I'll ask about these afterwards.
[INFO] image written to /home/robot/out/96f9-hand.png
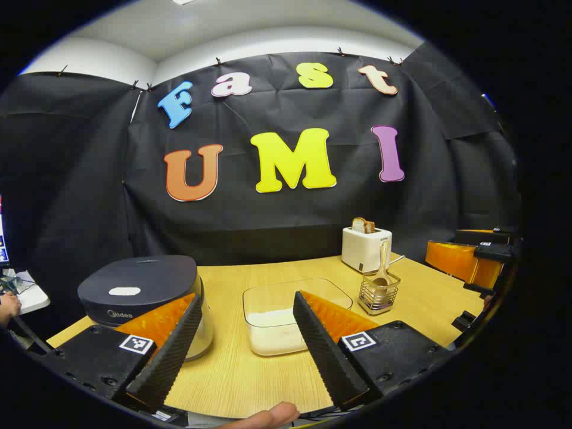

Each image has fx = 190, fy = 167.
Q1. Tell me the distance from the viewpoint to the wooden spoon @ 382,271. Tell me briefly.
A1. Close to 15 inches.

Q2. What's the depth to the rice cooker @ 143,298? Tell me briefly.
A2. About 6 inches from the camera.

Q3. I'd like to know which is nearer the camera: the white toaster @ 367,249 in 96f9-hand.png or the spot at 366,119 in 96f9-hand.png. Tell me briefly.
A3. Should be the white toaster @ 367,249 in 96f9-hand.png.

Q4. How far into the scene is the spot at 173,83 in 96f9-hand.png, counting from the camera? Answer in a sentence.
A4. I'd estimate 29 inches.

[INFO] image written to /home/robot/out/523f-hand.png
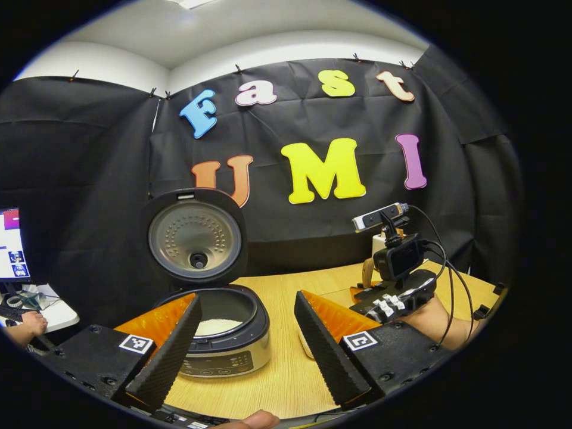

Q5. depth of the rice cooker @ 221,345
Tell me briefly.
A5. 7 inches.

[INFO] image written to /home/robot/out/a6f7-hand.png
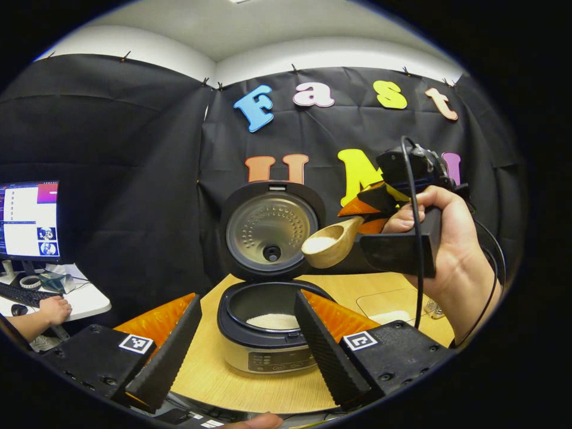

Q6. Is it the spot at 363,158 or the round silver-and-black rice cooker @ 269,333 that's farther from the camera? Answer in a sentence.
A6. The spot at 363,158 is the more distant one.

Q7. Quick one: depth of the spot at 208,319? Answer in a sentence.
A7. The spot at 208,319 sits about 16 inches away.

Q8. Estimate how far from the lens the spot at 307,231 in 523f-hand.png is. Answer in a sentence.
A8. It's 31 inches away.

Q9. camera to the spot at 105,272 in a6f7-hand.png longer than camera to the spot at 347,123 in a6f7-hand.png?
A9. No

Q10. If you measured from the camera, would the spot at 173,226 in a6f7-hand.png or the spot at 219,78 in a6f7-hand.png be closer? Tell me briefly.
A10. Going with the spot at 173,226 in a6f7-hand.png.

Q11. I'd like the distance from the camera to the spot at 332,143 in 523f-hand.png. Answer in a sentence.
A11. It's roughly 29 inches from the lens.

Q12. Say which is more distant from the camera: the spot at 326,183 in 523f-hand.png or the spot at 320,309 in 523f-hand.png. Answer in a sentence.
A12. I'd go with the spot at 326,183 in 523f-hand.png.

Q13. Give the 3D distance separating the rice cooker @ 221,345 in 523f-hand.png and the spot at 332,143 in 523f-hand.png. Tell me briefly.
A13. Straight line: 33 inches.

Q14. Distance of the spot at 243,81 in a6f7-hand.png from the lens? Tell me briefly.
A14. Roughly 36 inches.

